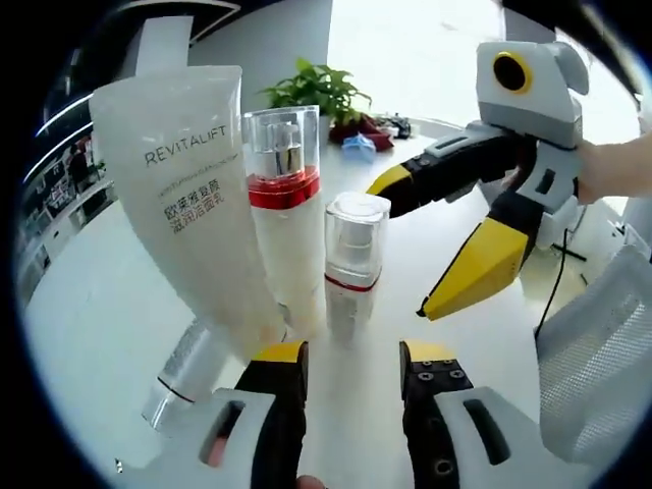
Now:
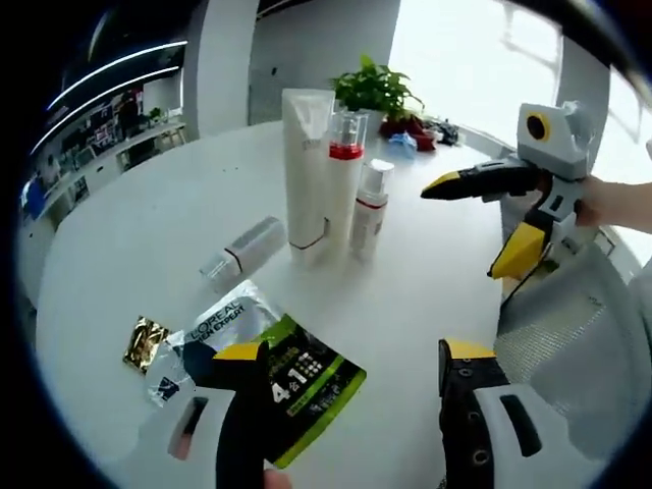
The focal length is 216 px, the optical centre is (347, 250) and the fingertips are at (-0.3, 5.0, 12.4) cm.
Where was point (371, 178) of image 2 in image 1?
[347, 234]
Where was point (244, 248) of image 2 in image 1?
[180, 373]
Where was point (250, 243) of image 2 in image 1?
[186, 364]
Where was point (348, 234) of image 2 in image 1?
[325, 316]
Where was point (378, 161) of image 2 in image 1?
[355, 202]
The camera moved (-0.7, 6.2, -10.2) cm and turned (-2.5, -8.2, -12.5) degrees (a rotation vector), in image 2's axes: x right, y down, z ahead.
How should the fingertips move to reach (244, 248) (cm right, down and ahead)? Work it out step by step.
Match in image 1: (180, 373)
Lens distortion: too large to triangulate
Depth ≈ 22.6 cm
Right of the camera ≈ -11.6 cm
Down from the camera ≈ -0.3 cm
From the fingertips = (right, down, depth) − fingertips = (-11.6, -0.3, 22.6) − (-0.3, 5.0, 12.4) = (-11.3, -5.3, 10.2) cm
Is that point where the fingertips would close? no
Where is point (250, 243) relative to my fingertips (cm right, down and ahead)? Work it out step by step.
Match in image 1: (186, 364)
Lens distortion: too large to triangulate
Depth ≈ 23.2 cm
Right of the camera ≈ -11.2 cm
Down from the camera ≈ -0.8 cm
From the fingertips = (right, down, depth) − fingertips = (-11.2, -0.8, 23.2) − (-0.3, 5.0, 12.4) = (-10.9, -5.8, 10.8) cm
Is that point where the fingertips would close? no
